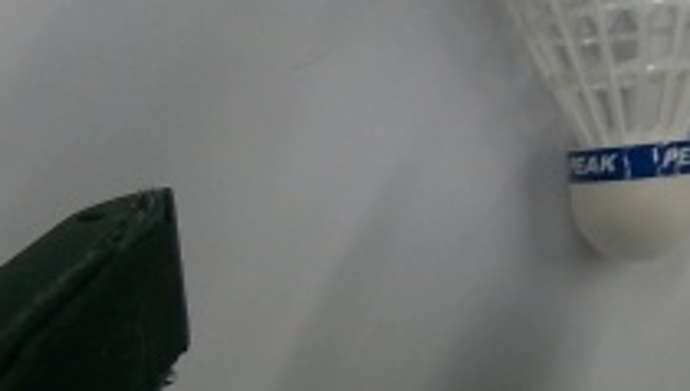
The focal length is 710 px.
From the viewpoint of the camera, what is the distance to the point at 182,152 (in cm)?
15.6

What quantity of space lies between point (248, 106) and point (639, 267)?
0.090 m

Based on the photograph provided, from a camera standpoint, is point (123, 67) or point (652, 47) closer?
point (652, 47)

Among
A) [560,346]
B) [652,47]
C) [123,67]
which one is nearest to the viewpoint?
[652,47]

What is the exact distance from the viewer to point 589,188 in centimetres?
12.7

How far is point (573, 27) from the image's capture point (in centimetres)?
12.3

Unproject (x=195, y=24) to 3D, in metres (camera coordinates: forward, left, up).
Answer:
(0.162, 0.032, 0.038)

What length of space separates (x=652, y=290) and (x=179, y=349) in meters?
0.098

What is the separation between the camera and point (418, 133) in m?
0.152

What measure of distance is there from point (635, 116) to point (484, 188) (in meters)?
0.037

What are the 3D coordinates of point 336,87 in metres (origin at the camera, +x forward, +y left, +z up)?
(0.156, 0.001, 0.024)

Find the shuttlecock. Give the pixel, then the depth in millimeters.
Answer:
(632, 24), 120 millimeters

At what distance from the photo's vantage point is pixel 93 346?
7.4 cm

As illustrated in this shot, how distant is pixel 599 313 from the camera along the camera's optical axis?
0.141 m

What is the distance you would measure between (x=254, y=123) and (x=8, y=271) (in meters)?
0.085

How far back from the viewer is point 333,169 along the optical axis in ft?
0.499

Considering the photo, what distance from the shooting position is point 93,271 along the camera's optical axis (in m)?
0.075

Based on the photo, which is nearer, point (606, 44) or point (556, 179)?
point (606, 44)
